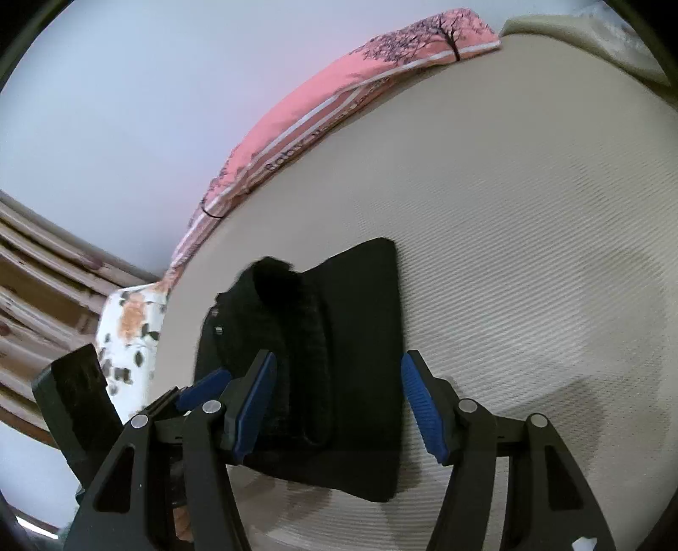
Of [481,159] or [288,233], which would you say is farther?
[288,233]

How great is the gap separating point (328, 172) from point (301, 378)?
10.58 inches

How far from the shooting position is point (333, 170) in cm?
33.1

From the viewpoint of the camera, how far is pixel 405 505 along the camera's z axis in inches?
4.90

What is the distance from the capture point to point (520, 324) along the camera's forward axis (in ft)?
0.42

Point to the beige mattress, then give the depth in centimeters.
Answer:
(529, 254), 13.8 centimeters

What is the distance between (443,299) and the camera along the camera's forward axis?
6.77 inches

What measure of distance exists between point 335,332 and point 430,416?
14.5cm

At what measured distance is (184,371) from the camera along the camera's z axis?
16.94 inches

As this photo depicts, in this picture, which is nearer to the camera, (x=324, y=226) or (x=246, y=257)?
(x=324, y=226)

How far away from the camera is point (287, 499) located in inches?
7.14

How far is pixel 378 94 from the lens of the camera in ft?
1.10

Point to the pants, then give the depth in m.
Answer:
(339, 360), 0.205 m

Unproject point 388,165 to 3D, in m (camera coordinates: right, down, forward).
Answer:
(0.056, -0.133, 0.263)

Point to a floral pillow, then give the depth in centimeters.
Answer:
(127, 335), 65.7 centimeters

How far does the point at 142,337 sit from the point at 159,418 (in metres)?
0.69

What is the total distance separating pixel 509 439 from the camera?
59 mm

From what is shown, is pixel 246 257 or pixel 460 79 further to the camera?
pixel 246 257

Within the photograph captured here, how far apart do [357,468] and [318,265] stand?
0.628 ft

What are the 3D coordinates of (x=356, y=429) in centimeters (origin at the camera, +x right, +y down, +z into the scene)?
(1.3, 10.1, 16.5)
